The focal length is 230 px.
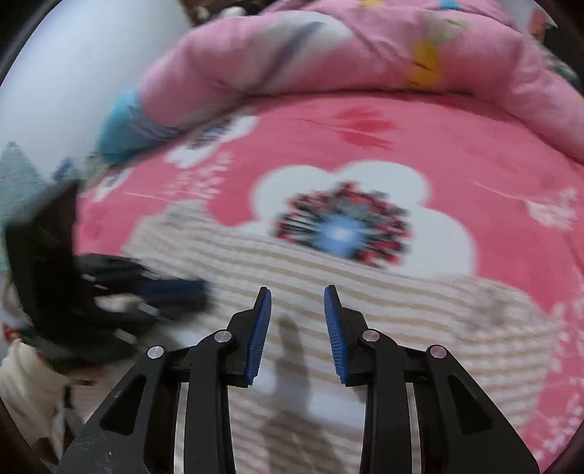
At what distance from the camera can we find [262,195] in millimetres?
267

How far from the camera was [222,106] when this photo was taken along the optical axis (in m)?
0.498

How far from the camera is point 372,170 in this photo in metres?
0.243

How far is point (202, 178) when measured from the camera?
1.111 feet

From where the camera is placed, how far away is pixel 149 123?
17.80 inches

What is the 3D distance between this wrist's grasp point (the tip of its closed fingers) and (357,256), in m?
0.081

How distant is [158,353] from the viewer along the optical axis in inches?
2.46

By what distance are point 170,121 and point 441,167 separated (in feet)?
2.034

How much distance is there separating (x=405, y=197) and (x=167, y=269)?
248 millimetres

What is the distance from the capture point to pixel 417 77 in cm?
29.0

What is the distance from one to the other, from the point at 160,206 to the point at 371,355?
38.0 cm

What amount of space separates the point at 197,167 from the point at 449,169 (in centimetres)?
40.0

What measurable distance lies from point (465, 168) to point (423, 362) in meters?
0.248

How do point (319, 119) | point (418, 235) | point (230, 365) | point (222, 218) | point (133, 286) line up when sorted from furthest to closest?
1. point (319, 119)
2. point (222, 218)
3. point (418, 235)
4. point (133, 286)
5. point (230, 365)

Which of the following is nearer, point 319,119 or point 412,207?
point 412,207

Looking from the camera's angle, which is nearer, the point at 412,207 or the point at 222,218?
the point at 412,207

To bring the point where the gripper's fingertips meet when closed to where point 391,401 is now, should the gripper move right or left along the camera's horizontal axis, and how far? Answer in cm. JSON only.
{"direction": "right", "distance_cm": 2.5}

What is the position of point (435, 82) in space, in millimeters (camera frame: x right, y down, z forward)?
(261, -300, 288)

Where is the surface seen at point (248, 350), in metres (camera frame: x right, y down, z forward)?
(-0.018, 0.041, 0.073)

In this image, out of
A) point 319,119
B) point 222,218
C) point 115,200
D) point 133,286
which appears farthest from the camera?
point 115,200

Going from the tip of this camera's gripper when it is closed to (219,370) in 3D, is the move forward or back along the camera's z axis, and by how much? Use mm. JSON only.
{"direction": "back", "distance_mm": 67}

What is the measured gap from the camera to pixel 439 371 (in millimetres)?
54

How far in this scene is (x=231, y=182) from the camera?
0.993 feet

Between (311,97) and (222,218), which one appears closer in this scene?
(222,218)

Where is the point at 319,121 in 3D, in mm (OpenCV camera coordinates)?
(35, -197, 336)

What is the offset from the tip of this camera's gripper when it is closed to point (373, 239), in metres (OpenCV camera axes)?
(0.067, -0.037, 0.065)

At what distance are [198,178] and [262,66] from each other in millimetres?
288
